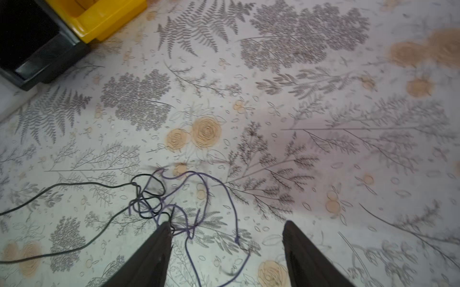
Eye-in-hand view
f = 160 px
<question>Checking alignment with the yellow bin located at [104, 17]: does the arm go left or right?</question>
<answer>Left</answer>
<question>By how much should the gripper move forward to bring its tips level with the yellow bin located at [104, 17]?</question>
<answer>About 234 mm</answer>
